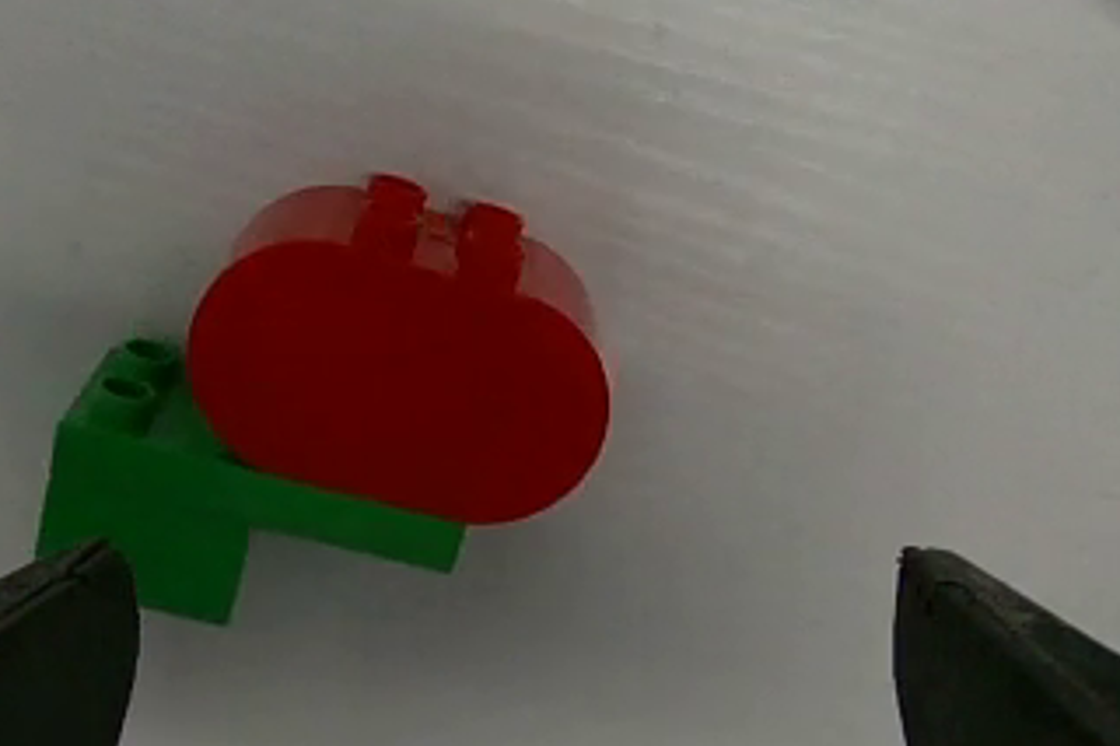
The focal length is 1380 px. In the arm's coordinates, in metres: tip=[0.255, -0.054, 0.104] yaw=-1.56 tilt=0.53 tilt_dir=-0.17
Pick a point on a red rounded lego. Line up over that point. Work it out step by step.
Red rounded lego: pixel (393, 355)
Spot straight below the gripper: (485, 389)
Offset right in the image ≈ -0.013 m
Offset up in the image ≈ 0.005 m
Image right, in the arm's axes = (cos(yaw), sin(yaw)) = (cos(-1.56), sin(-1.56)) = (0.011, -1.000)
Image up, in the arm's axes = (-sin(yaw), cos(yaw)) = (1.000, 0.011)
Move = offset right * image right + offset up * image up = -0.013 * (0.011, -1.000) + 0.005 * (1.000, 0.011) = (0.005, 0.013) m
Target = tip + move = (0.255, -0.054) + (0.005, 0.013) = (0.260, -0.041) m
Length of the move = sqrt(0.005^2 + 0.013^2) = 0.014 m
Lined up already (within 0.02 m)? 0.014 < 0.02, so yes
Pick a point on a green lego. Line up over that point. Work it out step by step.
Green lego: pixel (145, 478)
Spot straight below the gripper: (485, 389)
Offset right in the image ≈ -0.052 m
Offset up in the image ≈ -0.013 m
Image right, in the arm's axes = (cos(yaw), sin(yaw)) = (cos(-1.56), sin(-1.56)) = (0.011, -1.000)
Image up, in the arm's axes = (-sin(yaw), cos(yaw)) = (1.000, 0.011)
Move = offset right * image right + offset up * image up = -0.052 * (0.011, -1.000) + (-0.013) * (1.000, 0.011) = (-0.014, 0.052) m
Target = tip + move = (0.255, -0.054) + (-0.014, 0.052) = (0.241, -0.002) m
Length of the move = sqrt((-0.014)^2 + 0.052^2) = 0.054 m
Lined up already (within 0.02 m)? 0.054 >= 0.02, so no
